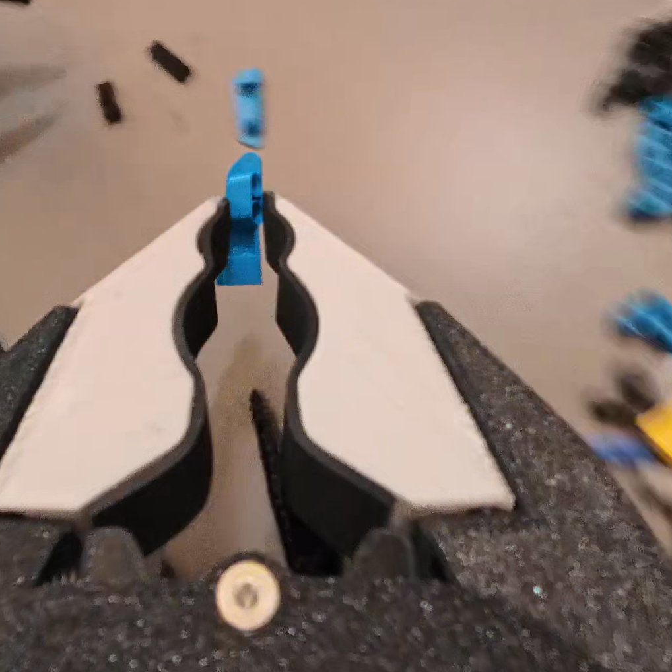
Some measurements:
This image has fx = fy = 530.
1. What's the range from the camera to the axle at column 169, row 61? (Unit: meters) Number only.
0.235
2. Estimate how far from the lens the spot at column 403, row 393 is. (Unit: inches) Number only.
3.3
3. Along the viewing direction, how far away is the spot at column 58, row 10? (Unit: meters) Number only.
0.259
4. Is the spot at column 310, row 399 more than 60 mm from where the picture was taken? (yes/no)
yes
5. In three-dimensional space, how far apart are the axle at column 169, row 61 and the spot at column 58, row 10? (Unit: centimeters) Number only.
9.6
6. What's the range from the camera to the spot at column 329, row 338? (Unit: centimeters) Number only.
9.0
